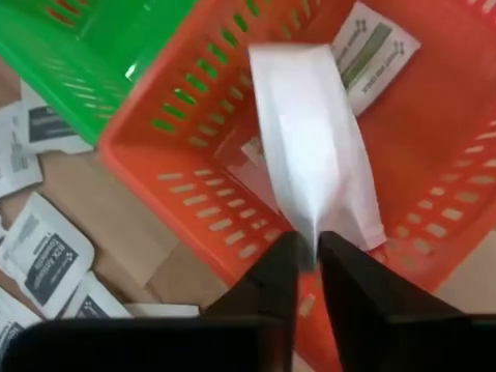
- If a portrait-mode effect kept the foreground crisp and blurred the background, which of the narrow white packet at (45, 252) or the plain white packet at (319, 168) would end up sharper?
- the plain white packet
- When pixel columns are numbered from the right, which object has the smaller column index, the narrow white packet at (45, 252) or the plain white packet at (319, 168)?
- the plain white packet
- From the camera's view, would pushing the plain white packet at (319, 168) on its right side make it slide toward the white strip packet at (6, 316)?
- yes
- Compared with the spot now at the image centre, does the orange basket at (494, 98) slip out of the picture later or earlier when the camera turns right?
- later
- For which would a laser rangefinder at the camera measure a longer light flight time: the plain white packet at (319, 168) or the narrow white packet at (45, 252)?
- the narrow white packet
